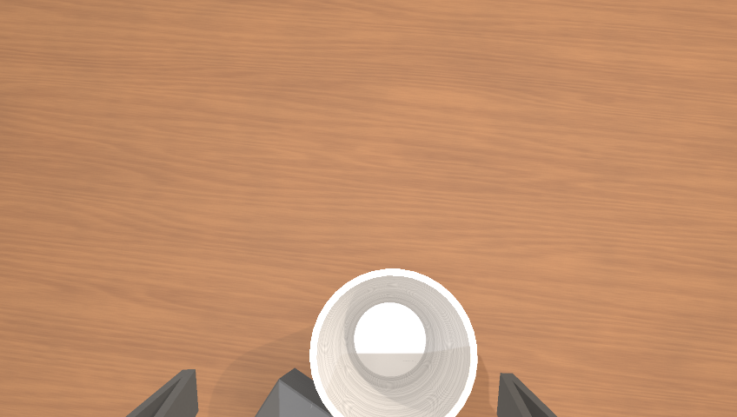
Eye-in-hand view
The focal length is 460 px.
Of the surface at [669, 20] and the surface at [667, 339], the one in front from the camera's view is the surface at [667, 339].
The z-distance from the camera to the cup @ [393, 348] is 29.1 cm.
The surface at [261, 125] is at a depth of 33.1 cm.
